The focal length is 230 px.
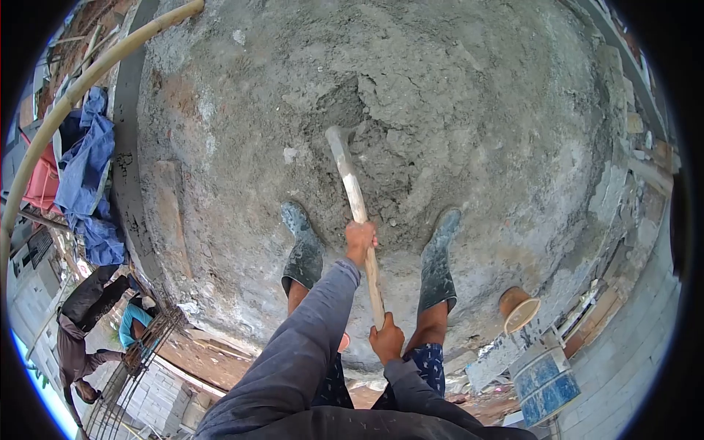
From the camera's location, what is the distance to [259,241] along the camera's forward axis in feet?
3.491

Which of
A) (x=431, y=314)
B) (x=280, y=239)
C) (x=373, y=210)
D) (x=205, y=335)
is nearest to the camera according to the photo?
(x=431, y=314)

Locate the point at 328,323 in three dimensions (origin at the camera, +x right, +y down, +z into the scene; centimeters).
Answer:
(-2.9, 17.4, 37.6)

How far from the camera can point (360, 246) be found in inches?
21.33

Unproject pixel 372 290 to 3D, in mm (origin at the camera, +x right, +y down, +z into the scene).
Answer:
(74, 169, 582)

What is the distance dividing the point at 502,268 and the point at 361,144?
995mm

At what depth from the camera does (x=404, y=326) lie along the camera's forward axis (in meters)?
1.258

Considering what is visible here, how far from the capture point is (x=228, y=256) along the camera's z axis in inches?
44.72

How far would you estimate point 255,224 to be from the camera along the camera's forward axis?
1.010m

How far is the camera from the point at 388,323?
0.550 metres

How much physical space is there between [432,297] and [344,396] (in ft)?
1.415

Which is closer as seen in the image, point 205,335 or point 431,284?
point 431,284

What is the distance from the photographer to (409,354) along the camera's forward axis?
543 mm

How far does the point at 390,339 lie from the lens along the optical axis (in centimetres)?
52.2

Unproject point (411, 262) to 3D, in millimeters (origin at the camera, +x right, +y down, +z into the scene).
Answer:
(318, 170, 1026)

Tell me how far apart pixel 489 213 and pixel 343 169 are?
71.2cm

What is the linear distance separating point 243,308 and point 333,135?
1.284 metres

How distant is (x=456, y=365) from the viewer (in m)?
1.384

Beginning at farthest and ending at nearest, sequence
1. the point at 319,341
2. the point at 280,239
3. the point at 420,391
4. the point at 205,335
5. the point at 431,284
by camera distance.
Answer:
the point at 205,335, the point at 280,239, the point at 431,284, the point at 420,391, the point at 319,341

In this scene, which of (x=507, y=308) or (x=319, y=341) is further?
(x=507, y=308)

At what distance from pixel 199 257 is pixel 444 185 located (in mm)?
1370

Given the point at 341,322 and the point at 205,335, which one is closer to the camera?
the point at 341,322

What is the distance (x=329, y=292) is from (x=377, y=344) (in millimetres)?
237
